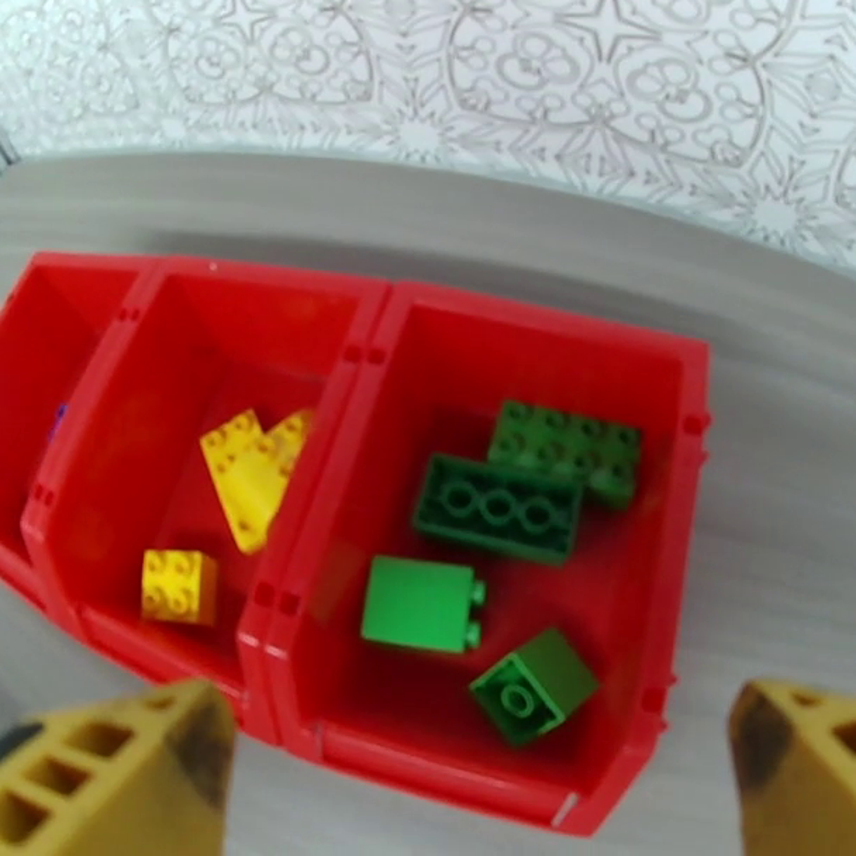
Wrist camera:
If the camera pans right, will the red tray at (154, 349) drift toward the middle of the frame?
no
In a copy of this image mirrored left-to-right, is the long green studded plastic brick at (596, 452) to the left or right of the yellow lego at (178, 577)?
left
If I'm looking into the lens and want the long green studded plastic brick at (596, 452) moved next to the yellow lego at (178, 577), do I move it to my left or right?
right
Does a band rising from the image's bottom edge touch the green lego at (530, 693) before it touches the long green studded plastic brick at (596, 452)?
yes
